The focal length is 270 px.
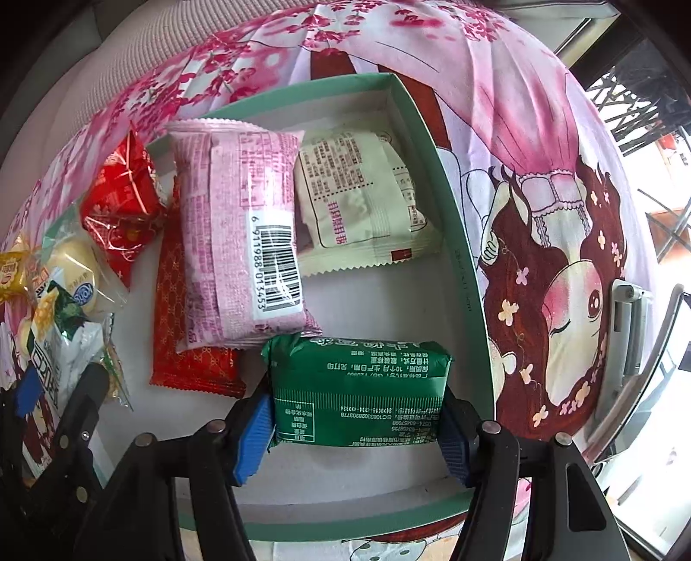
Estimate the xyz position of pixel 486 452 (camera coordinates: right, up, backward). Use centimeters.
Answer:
(4.1, -4.5, -6.4)

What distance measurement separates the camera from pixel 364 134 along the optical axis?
113mm

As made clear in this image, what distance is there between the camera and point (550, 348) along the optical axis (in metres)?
0.13

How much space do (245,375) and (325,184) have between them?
10.1cm

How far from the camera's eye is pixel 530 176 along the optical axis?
129mm

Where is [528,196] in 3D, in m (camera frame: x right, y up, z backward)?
(0.111, 0.067, -0.129)

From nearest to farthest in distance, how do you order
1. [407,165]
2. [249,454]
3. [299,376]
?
[249,454] < [299,376] < [407,165]

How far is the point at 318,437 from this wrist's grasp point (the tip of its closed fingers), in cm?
4.2

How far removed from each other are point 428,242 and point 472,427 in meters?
0.08

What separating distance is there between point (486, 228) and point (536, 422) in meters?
0.13

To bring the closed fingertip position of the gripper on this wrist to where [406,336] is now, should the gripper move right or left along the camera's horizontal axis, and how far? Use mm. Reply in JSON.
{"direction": "right", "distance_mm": 26}

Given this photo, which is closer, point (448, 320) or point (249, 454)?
point (249, 454)

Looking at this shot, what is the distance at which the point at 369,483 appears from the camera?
12.9 cm

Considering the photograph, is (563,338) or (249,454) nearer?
(249,454)

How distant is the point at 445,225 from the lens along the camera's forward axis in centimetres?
11.2

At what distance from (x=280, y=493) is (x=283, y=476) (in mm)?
16

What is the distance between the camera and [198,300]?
0.282 feet

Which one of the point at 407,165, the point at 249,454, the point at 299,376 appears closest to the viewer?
the point at 249,454

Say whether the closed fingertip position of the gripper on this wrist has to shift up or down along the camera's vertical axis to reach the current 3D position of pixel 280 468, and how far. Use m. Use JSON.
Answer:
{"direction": "down", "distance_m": 0.059}

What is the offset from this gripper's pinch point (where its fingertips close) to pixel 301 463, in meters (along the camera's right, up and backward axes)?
(-0.029, -0.053, 0.000)

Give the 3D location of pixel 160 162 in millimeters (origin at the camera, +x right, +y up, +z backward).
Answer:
(-120, 89, -118)

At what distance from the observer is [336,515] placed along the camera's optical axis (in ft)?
0.39

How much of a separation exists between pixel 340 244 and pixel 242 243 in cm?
4.1

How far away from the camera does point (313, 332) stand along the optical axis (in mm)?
121

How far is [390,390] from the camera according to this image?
0.09m

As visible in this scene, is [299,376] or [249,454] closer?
[249,454]

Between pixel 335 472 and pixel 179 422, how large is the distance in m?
0.10
